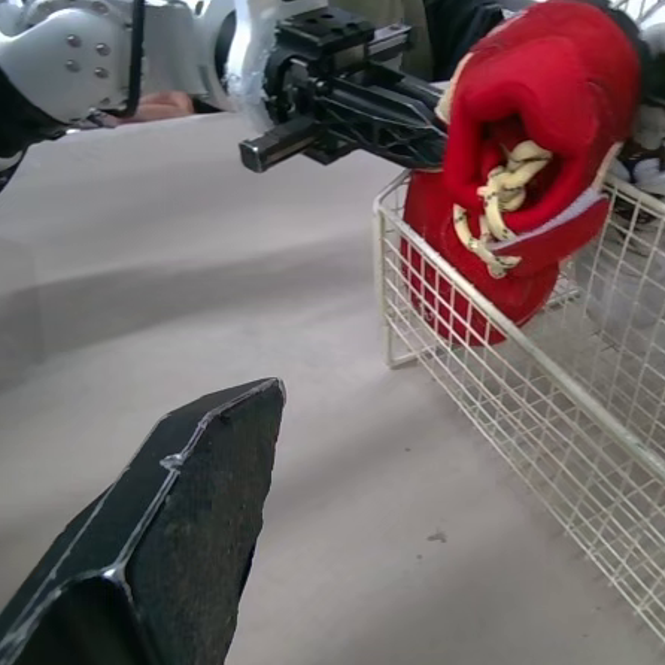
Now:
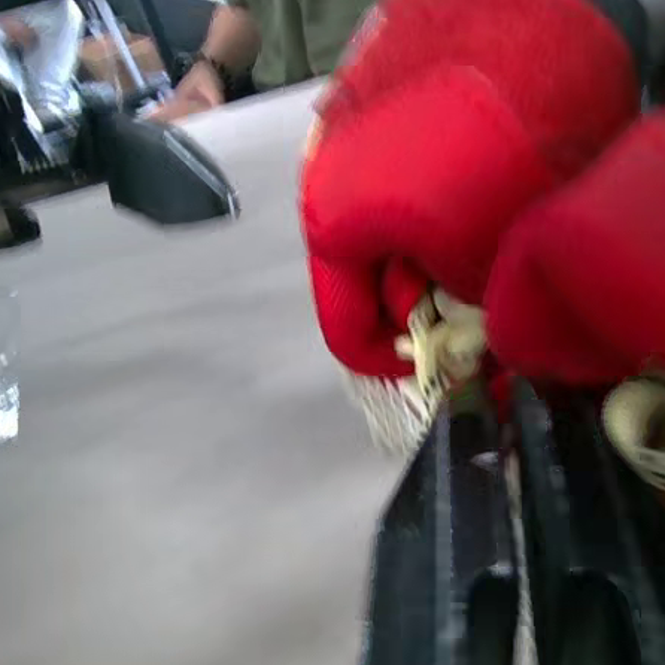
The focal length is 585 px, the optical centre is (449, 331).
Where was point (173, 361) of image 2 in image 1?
[198, 302]
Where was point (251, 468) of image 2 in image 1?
[275, 378]
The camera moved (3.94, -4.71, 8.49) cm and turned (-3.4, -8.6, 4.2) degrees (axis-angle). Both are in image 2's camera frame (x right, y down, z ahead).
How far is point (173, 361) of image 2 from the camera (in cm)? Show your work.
Same point in image 1: (198, 302)
Lens distortion: small
Corrected for the turn = (198, 302) rotated by (3.4, 8.6, -4.2) degrees = (293, 284)
Parallax in x = 293 - 173 = 120 px
Pixels from centre = 293 - 449 = -156 px
Depth = (focal length * move right - pixels from centre * move ahead) / parallax = (585 * 3.94 - (-156) * 8.49) / 120 = (2304.9 - (-1324.44)) / 120 = 3629.34 / 120 = 30.2 cm
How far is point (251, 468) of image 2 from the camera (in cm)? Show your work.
Same point in image 1: (275, 378)
Lens distortion: small
Corrected for the turn = (275, 378) rotated by (3.4, 8.6, -4.2) degrees = (370, 351)
Parallax in x = 370 - 251 = 119 px
Pixels from centre = 370 - 449 = -79 px
Depth = (focal length * move right - pixels from centre * move ahead) / parallax = (585 * 3.94 - (-79) * 8.49) / 119 = (2304.9 - (-670.71)) / 119 = 2975.61 / 119 = 25.0 cm
